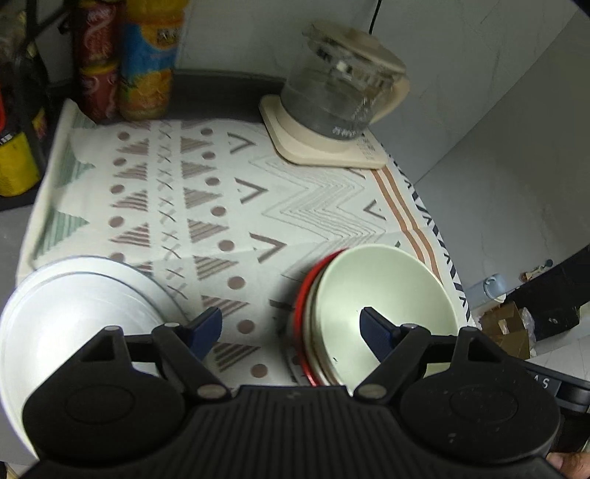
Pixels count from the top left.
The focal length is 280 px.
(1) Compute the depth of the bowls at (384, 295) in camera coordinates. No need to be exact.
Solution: 260 mm
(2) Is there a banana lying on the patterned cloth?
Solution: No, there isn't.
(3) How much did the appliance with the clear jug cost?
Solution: The photo can't tell us what it cost.
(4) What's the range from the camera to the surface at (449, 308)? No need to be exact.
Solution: 226 mm
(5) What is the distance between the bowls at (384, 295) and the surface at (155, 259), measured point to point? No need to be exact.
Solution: 231 mm
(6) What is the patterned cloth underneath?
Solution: The patterned cloth is under the plates, the bowls and the cream appliance with a clear jug.
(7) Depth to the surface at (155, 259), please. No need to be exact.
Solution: 249 mm
